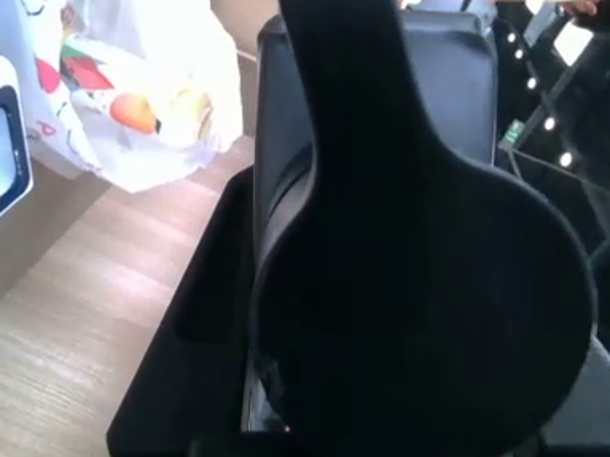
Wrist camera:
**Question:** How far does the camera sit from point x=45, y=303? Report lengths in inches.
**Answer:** 22.7

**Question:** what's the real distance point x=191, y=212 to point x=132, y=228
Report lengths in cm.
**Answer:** 9.3

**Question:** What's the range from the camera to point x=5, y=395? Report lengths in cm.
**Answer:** 49.8

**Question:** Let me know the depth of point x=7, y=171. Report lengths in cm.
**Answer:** 35.7

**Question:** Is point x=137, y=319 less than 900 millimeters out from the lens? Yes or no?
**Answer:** yes

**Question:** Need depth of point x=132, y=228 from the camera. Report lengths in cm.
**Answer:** 69.8

